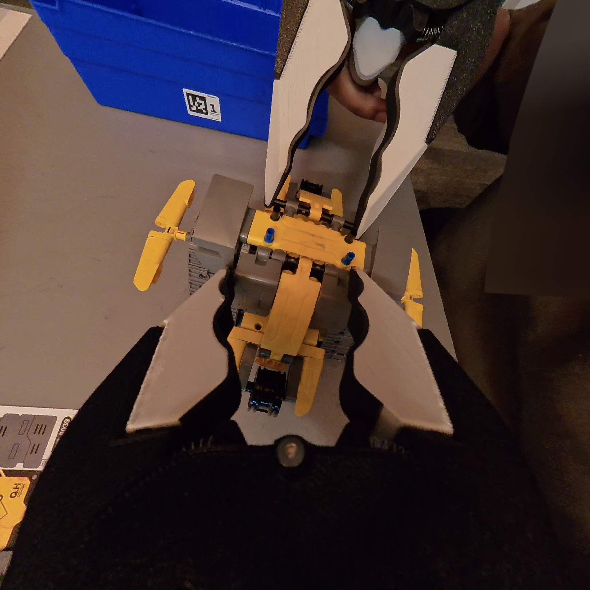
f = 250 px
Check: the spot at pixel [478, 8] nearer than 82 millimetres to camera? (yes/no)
No.
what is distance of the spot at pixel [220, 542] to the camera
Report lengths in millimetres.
40 millimetres or so.
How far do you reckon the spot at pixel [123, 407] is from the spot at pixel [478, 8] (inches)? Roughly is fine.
Straight line: 9 inches.
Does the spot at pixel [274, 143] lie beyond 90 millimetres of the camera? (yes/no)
Yes.
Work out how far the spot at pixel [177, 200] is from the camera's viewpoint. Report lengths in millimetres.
177 millimetres from the camera.
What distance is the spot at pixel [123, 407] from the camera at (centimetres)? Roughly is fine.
Its depth is about 6 centimetres.
